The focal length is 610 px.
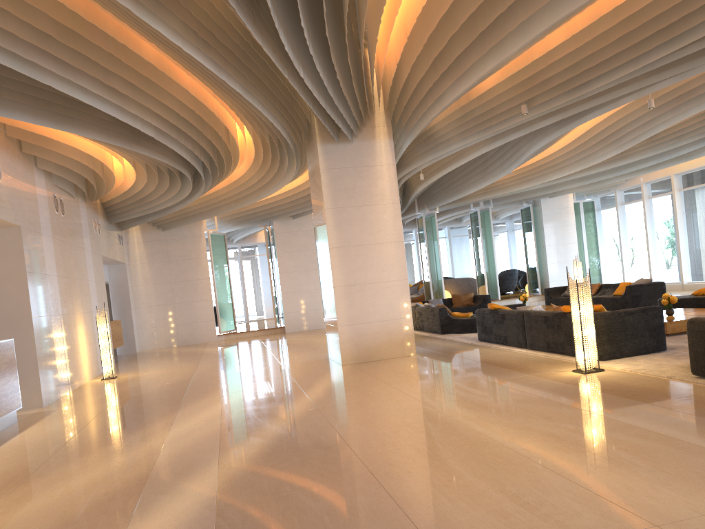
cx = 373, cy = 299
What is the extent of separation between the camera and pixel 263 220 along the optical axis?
752 inches

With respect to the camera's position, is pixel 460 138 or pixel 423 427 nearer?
pixel 423 427

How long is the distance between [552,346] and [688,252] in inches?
486

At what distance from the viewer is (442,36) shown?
6725mm

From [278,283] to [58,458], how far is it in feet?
46.7

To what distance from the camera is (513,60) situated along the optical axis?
8.16 metres

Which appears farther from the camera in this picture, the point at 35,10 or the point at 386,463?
the point at 35,10

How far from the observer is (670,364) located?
662 cm

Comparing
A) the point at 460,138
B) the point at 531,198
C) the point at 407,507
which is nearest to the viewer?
the point at 407,507

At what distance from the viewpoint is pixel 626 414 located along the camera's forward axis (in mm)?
4817

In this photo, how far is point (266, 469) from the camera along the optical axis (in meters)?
4.40

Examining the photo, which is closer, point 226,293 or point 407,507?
point 407,507

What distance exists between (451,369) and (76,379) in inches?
268

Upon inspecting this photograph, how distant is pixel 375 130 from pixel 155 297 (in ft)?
36.5

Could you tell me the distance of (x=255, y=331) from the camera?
1913 centimetres

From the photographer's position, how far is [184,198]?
13050mm

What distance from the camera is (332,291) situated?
976 centimetres

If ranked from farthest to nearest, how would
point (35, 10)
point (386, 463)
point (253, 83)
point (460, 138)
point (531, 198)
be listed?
point (531, 198), point (460, 138), point (253, 83), point (35, 10), point (386, 463)

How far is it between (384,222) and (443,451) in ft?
19.7

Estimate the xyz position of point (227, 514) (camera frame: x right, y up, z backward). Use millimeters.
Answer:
(-851, -1252, -3554)

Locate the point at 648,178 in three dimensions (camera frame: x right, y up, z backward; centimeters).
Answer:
(868, 383, -1931)

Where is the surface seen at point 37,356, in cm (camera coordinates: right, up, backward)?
(-481, -81, -873)

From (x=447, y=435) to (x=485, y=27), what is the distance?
4059 millimetres
